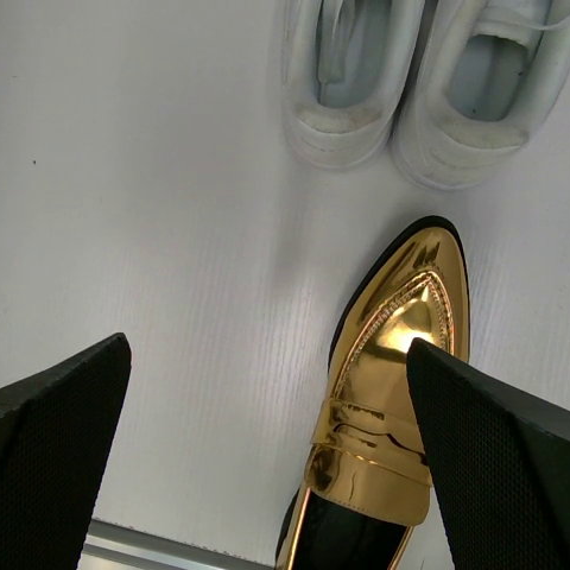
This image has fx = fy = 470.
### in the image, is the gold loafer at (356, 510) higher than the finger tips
No.

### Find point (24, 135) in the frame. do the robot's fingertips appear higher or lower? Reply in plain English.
The robot's fingertips are lower in the frame.

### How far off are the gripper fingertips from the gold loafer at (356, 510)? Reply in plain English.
Right now, the gold loafer at (356, 510) is 0.164 meters from the gripper tips.

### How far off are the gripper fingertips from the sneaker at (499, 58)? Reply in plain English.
Right now, the sneaker at (499, 58) is 0.248 meters from the gripper tips.

